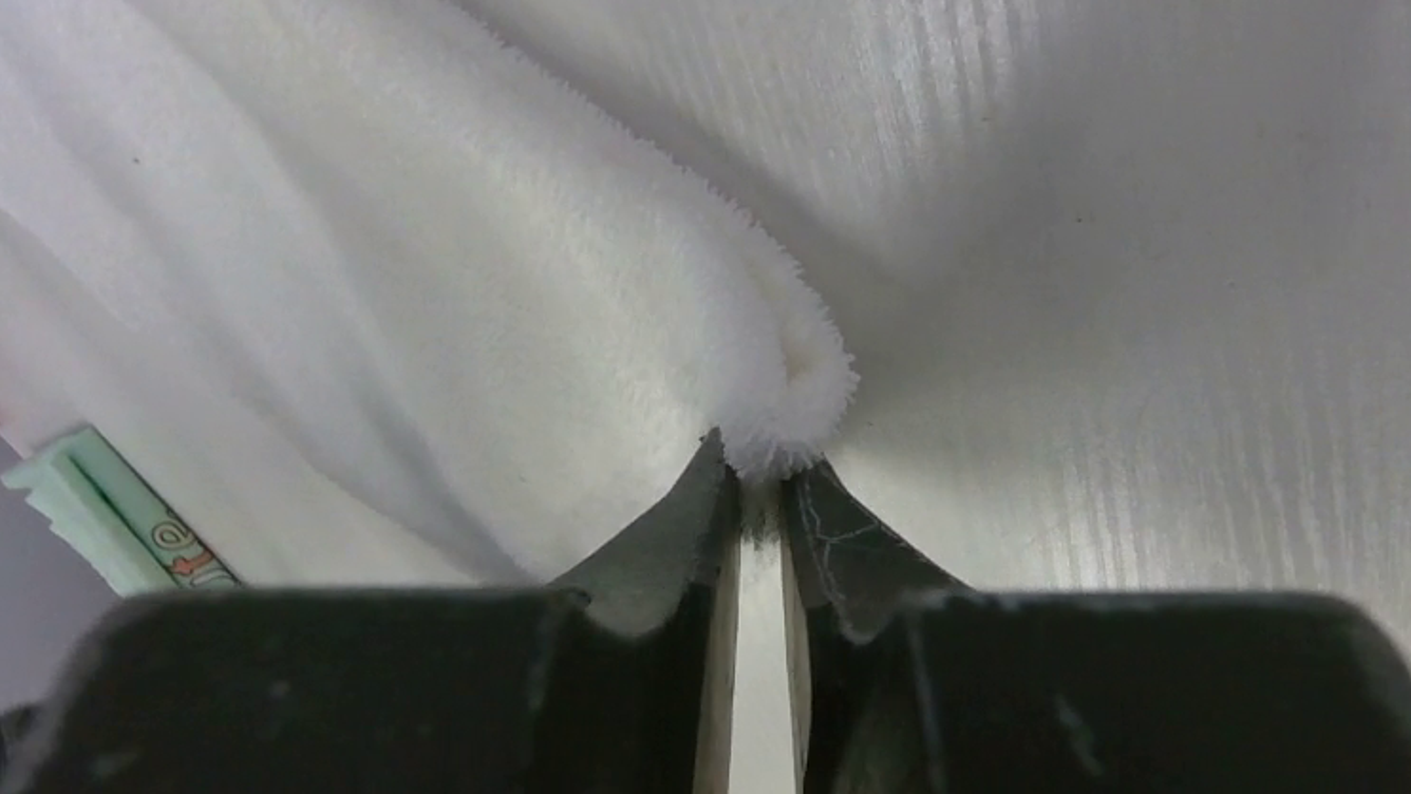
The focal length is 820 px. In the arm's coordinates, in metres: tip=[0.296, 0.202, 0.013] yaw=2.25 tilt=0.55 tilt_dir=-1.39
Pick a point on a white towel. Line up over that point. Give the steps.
White towel: pixel (441, 327)
Going straight down, the gripper lands at: (779, 414)
Error right in the picture ~ -0.088 m
Error up in the picture ~ -0.007 m (as if seen from straight overhead; perspective puts the point's pixel above the landing spot)
Picture right, in the arm's axes = (cos(yaw), sin(yaw)) = (cos(2.25), sin(2.25)) = (-0.628, 0.778)
Picture up, in the arm's axes = (-sin(yaw), cos(yaw)) = (-0.778, -0.628)
Move = error right * picture right + error up * picture up = -0.088 * (-0.628, 0.778) + (-0.007) * (-0.778, -0.628) = (0.061, -0.064) m
Goal = tip + move = (0.296, 0.202) + (0.061, -0.064) = (0.357, 0.138) m
Distance to move = sqrt(0.061**2 + (-0.064)**2) = 0.088 m
Lined up to begin with (within 0.02 m)? 0.088 >= 0.02, so no
